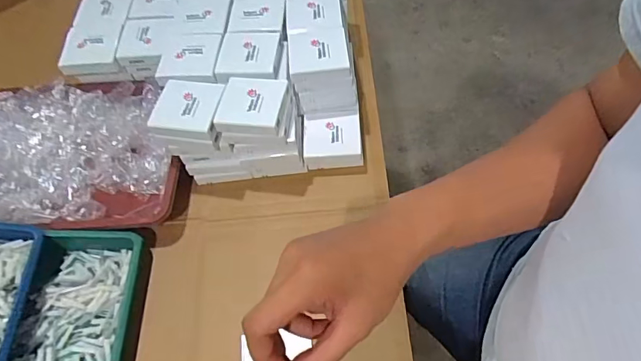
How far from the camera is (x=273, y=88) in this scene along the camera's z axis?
615 millimetres

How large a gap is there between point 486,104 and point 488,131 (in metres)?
0.12

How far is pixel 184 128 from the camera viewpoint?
0.59 metres

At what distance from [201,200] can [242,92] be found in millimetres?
178

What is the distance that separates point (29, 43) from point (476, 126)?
1.37 m

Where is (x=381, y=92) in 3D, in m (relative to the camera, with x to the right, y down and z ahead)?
(0.271, -0.390, 1.949)

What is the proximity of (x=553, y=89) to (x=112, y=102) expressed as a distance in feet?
5.44

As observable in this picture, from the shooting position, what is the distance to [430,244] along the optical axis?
325mm

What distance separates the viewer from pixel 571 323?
27.4cm

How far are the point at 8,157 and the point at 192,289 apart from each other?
360mm

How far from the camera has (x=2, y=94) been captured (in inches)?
28.64

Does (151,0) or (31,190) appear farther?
(151,0)

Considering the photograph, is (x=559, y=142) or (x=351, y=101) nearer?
(x=559, y=142)

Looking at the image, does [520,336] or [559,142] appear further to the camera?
[559,142]

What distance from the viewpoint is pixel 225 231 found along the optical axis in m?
0.64

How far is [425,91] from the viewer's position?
6.450 ft

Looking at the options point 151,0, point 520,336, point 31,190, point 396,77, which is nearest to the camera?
point 520,336

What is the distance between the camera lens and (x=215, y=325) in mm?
589

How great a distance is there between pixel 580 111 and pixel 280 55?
1.364 feet

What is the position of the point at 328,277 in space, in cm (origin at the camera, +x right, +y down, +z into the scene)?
(0.6, 6.2, 28.4)

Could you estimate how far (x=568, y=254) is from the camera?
0.29 meters

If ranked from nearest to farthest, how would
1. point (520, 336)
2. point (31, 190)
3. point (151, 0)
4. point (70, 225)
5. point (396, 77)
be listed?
1. point (520, 336)
2. point (70, 225)
3. point (31, 190)
4. point (151, 0)
5. point (396, 77)

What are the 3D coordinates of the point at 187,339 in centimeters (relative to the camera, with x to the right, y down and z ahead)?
(-17.0, 20.4, 57.8)
